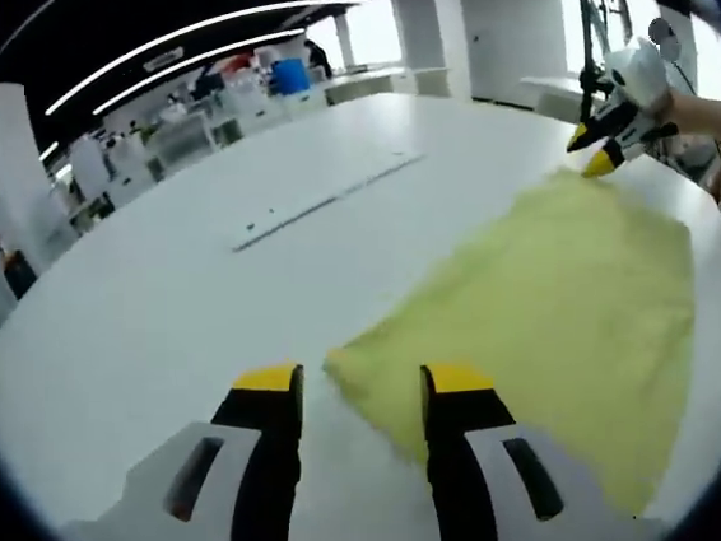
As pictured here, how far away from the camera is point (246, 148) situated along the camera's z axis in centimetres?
59.1

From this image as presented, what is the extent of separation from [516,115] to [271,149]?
0.570 metres

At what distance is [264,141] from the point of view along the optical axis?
1.958 ft

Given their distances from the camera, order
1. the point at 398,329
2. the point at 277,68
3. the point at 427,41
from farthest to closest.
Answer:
1. the point at 427,41
2. the point at 277,68
3. the point at 398,329

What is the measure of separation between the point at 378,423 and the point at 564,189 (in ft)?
0.982

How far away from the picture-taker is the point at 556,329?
0.135 metres

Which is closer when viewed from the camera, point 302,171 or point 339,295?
point 339,295

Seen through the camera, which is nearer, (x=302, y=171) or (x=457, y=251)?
(x=457, y=251)

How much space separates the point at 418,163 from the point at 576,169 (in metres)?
0.237

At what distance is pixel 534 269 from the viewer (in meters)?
0.172

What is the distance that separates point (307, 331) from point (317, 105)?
7.586ft

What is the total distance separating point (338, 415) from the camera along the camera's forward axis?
131 mm

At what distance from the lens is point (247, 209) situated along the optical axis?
32.2 cm

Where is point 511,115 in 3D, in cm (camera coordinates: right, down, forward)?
(35.3, -35.5, 48.0)

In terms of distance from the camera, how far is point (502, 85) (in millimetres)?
3136

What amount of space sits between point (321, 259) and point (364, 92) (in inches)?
111.16

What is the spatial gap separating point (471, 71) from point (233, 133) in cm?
398.7

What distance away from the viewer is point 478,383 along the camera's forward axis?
8.9cm

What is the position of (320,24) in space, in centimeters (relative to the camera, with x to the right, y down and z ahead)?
(-88.6, -528.6, 398.4)

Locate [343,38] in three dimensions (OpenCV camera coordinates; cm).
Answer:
(-36.8, -481.3, 409.5)

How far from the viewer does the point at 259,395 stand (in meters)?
0.082

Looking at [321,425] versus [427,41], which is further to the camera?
[427,41]

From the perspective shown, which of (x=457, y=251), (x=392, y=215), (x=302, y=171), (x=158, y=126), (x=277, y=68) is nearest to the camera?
(x=457, y=251)
